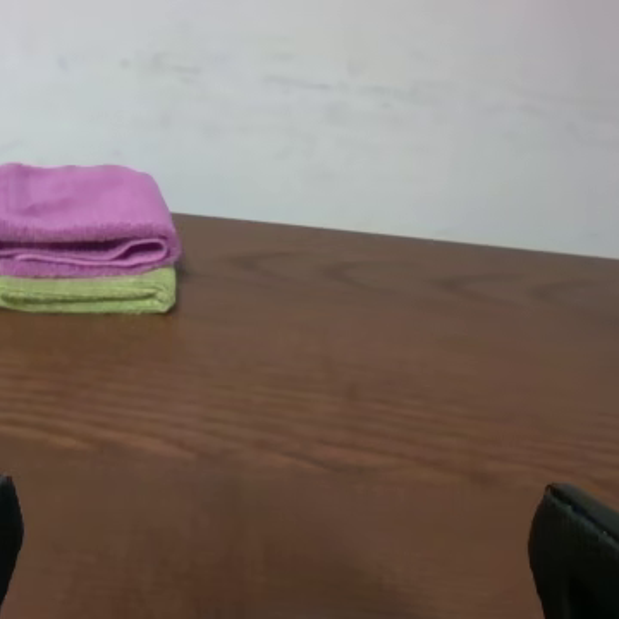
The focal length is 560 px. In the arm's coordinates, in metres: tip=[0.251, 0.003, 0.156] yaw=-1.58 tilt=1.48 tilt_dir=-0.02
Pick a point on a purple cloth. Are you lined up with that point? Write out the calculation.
Purple cloth: at (71, 217)
Where the gripper would land, going straight down: below the picture
Error right in the picture ~ -0.148 m
Error up in the picture ~ 0.343 m
Picture right, in the arm's axes = (cos(yaw), sin(yaw)) = (cos(-1.58), sin(-1.58)) = (-0.009, -1.000)
Picture up, in the arm's axes = (-sin(yaw), cos(yaw)) = (1.000, -0.009)
Move = error right * picture right + error up * picture up = -0.148 * (-0.009, -1.000) + 0.343 * (1.000, -0.009) = (0.344, 0.145) m
Target = tip + move = (0.251, 0.003) + (0.344, 0.145) = (0.595, 0.148) m
Distance to move = sqrt(0.344**2 + 0.145**2) = 0.373 m
Lined up (within 0.02 m)? 0.373 >= 0.02, so no
